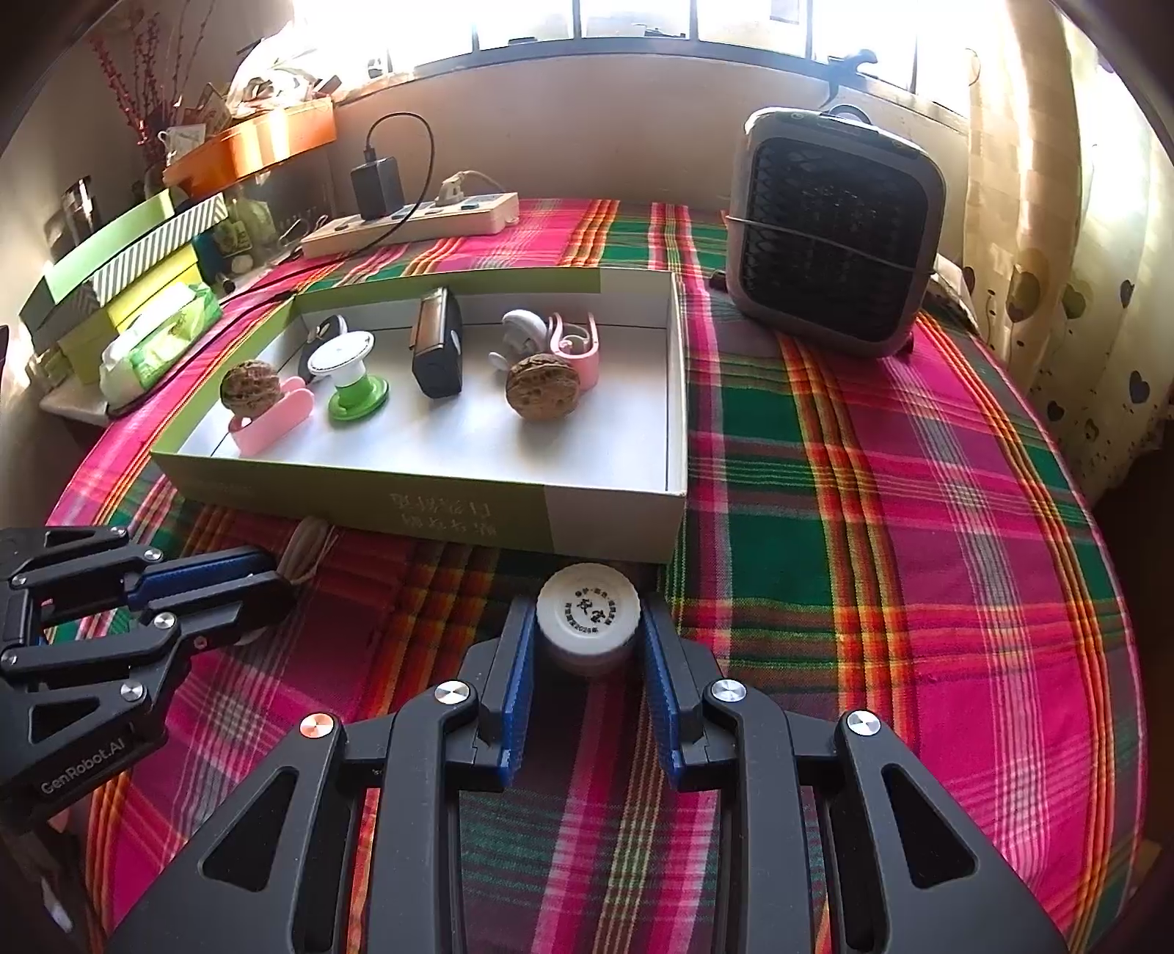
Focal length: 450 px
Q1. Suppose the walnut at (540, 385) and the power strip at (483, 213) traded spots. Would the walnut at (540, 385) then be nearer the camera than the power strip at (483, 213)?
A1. no

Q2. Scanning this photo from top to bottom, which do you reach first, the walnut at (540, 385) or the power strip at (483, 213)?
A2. the power strip

